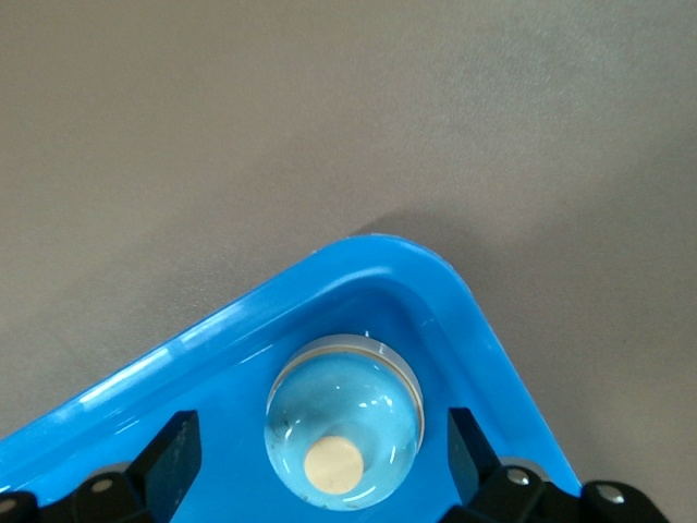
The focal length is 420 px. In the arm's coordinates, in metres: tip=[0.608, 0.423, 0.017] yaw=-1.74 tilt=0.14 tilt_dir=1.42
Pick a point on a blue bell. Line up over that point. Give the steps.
Blue bell: pixel (345, 437)
Going straight down, the gripper lands at: (323, 416)
Offset right in the image: about 0.012 m
Offset up in the image: about 0.005 m, after correcting for the viewing angle (in raw pixels, the point is below the landing spot)
Image right, in the arm's axes = (cos(yaw), sin(yaw)) = (cos(-1.74), sin(-1.74)) = (-0.168, -0.986)
Image up, in the arm's axes = (-sin(yaw), cos(yaw)) = (0.986, -0.168)
Move = offset right * image right + offset up * image up = 0.012 * (-0.168, -0.986) + 0.005 * (0.986, -0.168) = (0.003, -0.013) m
New position = tip + move = (0.608, 0.423) + (0.003, -0.013) = (0.611, 0.410) m
Distance to move = sqrt(0.003^2 + (-0.013)^2) = 0.013 m
Lined up already (within 0.02 m)? 0.013 < 0.02, so yes
